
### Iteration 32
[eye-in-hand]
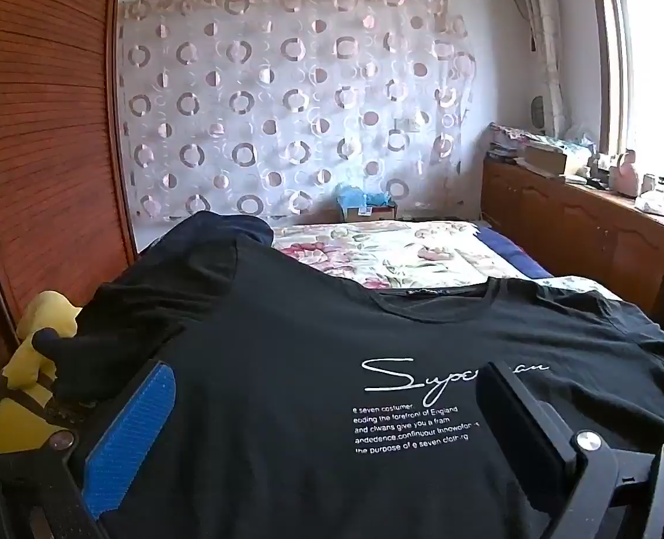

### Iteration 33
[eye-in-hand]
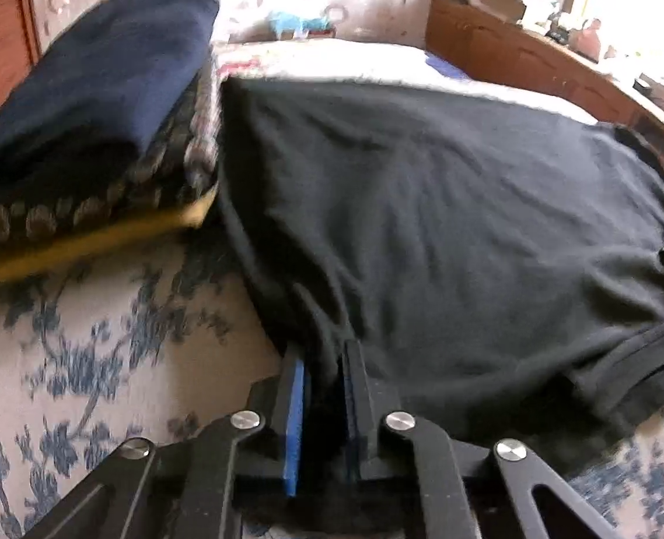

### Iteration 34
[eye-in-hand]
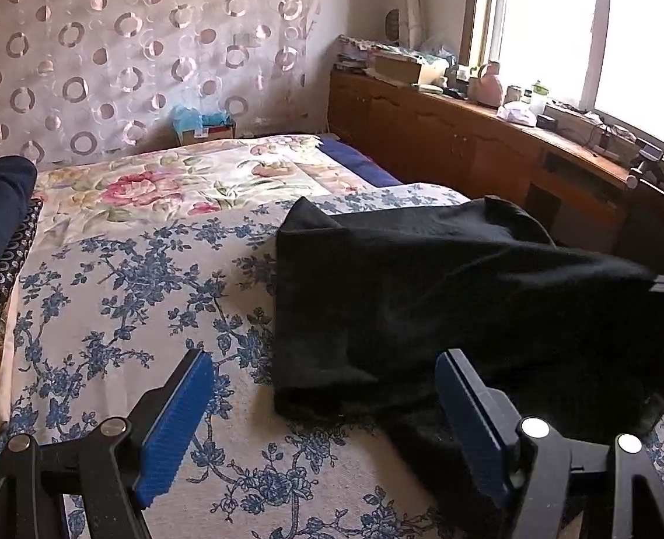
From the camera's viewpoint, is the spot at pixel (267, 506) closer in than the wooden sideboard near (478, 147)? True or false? True
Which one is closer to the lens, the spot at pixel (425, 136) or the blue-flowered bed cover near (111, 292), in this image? The blue-flowered bed cover near (111, 292)
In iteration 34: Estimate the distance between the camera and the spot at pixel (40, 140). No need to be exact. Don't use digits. One hundred thirty-two centimetres
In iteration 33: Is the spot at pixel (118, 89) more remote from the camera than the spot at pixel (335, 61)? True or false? False
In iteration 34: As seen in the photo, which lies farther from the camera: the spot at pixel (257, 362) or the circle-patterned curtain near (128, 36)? The circle-patterned curtain near (128, 36)
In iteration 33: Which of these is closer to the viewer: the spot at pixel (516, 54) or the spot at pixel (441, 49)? The spot at pixel (516, 54)
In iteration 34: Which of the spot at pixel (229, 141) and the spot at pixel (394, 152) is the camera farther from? The spot at pixel (394, 152)
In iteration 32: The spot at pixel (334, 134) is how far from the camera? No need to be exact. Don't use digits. One hundred ninety-seven centimetres
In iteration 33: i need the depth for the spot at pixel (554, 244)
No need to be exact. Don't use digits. Eighteen centimetres
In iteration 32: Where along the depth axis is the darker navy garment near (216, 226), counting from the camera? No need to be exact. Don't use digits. Forty-one centimetres
